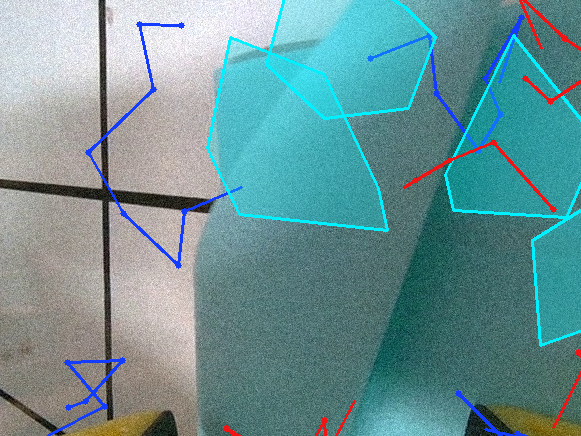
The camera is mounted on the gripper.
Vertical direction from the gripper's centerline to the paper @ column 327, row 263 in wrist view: up
